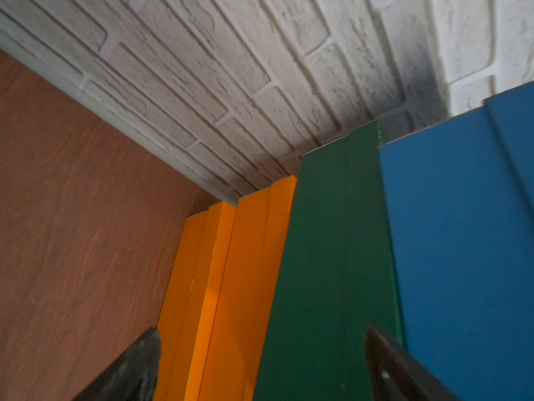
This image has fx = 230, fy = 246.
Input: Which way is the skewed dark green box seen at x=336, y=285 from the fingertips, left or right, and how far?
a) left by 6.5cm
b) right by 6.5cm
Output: b)
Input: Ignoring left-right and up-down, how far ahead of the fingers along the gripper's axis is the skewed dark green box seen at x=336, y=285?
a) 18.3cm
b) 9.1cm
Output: b)
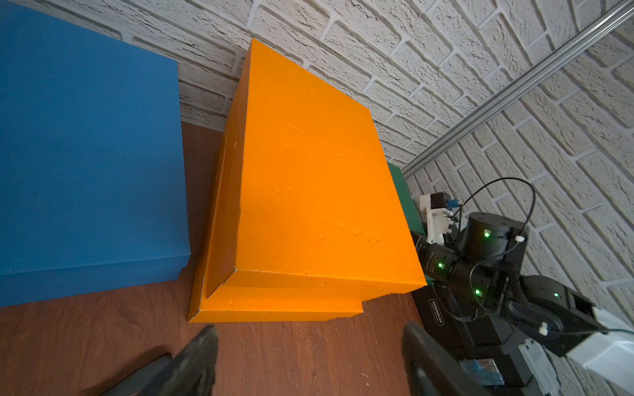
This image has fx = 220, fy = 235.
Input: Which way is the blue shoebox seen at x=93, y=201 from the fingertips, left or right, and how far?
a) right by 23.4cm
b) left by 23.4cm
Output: b)
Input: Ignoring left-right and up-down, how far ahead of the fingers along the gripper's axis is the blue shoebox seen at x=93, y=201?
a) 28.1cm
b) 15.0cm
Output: b)
